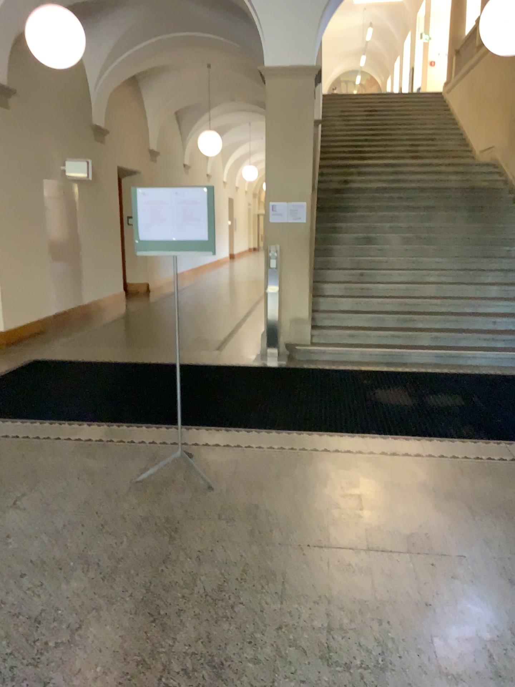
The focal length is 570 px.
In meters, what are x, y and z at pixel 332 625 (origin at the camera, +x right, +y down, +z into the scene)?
(0.31, 1.16, 2.31)

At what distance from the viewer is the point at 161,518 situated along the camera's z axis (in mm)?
3117

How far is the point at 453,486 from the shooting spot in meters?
3.49

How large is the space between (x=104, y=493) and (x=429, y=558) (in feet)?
6.05

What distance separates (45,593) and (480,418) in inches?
136

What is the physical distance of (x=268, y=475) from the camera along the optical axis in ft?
12.0

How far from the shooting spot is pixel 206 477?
11.8ft

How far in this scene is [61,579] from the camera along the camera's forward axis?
8.44ft

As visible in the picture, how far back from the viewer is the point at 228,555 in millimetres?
2773

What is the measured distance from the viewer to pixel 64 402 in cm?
485

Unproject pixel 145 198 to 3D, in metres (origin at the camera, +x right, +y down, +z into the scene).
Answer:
(-0.65, -0.80, 3.35)

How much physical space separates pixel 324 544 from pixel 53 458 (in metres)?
2.00

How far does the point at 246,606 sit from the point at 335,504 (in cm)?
101

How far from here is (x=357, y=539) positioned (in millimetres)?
2916

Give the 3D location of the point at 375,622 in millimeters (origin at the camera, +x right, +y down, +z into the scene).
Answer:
(482, 1159, 2322)

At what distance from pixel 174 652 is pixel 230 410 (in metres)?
2.63

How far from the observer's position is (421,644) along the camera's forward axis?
221 centimetres
